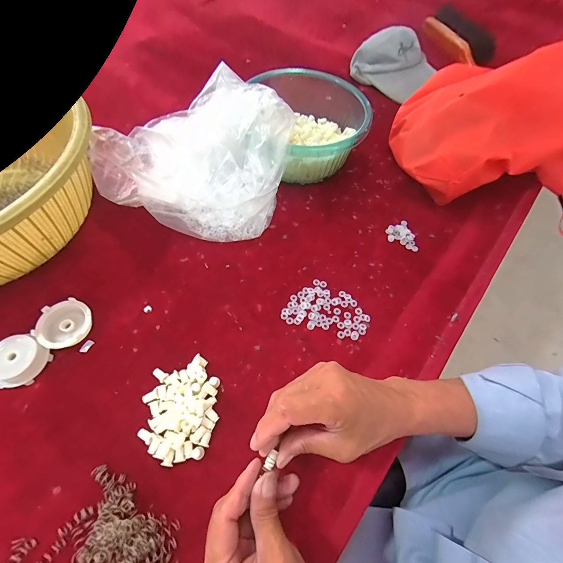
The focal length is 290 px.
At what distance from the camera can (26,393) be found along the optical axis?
0.31 meters

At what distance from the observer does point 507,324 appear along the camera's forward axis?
4.231ft

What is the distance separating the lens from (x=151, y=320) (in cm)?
36.2

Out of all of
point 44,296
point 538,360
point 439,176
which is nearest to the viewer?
point 44,296

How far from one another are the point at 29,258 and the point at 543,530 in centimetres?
56.4

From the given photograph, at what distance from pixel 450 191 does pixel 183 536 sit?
0.54 m

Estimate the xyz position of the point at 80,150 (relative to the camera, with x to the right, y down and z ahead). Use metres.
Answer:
(-0.224, -0.146, 0.321)

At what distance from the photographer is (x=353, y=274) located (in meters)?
0.41

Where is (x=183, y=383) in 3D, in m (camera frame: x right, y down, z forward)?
(-0.108, 0.113, 0.319)

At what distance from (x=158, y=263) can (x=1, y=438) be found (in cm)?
24.1

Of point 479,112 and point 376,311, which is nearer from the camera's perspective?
point 376,311

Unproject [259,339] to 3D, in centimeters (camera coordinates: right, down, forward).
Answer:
(-2.8, 7.1, 35.8)

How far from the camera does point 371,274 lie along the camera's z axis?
0.41 meters

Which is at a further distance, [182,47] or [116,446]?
[182,47]

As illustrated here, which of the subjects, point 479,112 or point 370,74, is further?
point 370,74

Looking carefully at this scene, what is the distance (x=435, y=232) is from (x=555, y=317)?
1.25 m

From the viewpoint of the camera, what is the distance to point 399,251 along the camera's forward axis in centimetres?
43.1

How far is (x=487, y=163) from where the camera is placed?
42.3 cm

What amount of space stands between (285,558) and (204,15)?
109.0 cm

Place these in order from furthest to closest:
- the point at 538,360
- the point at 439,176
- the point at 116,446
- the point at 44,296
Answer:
the point at 538,360 → the point at 439,176 → the point at 44,296 → the point at 116,446

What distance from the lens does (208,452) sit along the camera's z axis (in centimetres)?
29.3

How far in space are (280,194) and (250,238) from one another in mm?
100

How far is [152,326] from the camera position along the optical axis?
1.177ft
